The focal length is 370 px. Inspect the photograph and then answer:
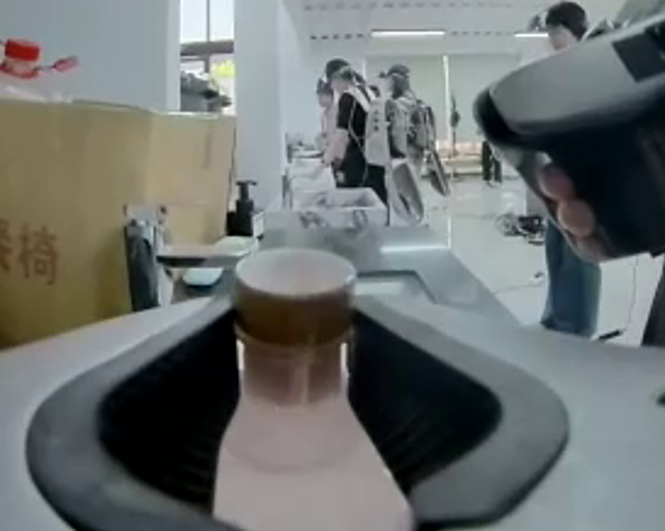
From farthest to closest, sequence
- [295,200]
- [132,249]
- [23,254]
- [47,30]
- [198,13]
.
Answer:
1. [198,13]
2. [295,200]
3. [47,30]
4. [23,254]
5. [132,249]

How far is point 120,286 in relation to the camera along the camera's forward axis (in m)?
0.495

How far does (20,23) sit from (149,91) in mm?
602

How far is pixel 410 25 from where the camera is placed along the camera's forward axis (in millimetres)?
3856

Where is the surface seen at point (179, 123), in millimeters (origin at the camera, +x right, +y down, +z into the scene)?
(-245, -214, 517)

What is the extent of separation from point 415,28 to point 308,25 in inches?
54.88

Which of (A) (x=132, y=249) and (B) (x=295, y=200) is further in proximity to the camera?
(B) (x=295, y=200)

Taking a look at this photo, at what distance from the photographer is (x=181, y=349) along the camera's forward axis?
0.094 m

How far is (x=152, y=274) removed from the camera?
43.2 cm

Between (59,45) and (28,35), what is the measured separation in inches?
6.21

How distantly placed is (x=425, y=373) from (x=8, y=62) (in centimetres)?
74.5

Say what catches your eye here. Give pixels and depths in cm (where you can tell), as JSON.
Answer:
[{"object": "bottle", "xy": [300, 493]}, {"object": "brown cap", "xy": [295, 298], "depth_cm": 10.5}]

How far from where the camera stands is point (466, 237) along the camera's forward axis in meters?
3.961

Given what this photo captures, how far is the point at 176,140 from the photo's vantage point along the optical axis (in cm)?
52.0

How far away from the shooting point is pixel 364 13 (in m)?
3.792

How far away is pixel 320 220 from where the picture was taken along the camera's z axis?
137.2cm

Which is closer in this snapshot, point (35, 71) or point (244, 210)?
point (35, 71)

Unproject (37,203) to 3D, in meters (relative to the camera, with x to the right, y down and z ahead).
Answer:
(-0.424, -0.059, 0.439)
